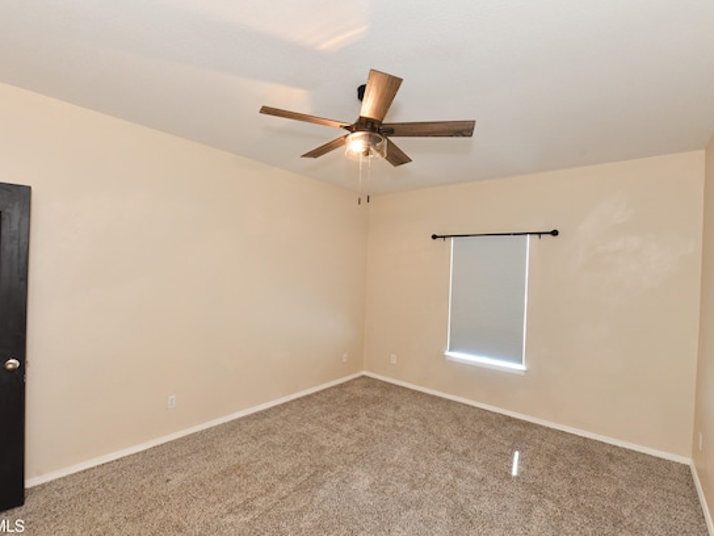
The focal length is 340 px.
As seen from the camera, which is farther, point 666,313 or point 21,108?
point 666,313

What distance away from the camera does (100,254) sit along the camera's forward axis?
7.87 feet

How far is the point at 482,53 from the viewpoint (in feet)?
5.42

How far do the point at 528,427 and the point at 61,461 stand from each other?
3.79 m

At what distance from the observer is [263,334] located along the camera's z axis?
11.4 feet

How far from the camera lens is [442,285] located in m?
4.04

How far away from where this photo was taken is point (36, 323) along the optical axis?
2.13 metres

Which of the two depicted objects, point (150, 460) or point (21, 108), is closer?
point (21, 108)

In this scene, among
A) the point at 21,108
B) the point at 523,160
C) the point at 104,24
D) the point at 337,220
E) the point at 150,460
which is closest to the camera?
the point at 104,24

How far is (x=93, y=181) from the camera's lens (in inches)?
92.8

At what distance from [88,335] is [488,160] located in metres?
3.54

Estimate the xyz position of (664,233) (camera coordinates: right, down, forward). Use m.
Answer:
(2.55, -0.29, 2.83)

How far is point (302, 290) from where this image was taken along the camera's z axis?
152 inches

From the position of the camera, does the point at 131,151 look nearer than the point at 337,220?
Yes

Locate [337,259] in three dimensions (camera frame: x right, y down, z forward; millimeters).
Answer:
(-246, -106, 4284)

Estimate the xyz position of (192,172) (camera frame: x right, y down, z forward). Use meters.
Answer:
(-1.42, -0.82, 2.88)

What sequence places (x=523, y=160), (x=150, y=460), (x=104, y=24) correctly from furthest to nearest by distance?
(x=523, y=160) → (x=150, y=460) → (x=104, y=24)

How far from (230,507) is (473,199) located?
140 inches

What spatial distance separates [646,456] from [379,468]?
2.24 meters

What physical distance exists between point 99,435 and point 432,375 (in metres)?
3.26

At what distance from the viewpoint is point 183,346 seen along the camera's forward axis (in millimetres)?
2858

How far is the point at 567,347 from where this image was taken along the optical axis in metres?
3.25

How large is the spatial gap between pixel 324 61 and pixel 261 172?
1.84 metres
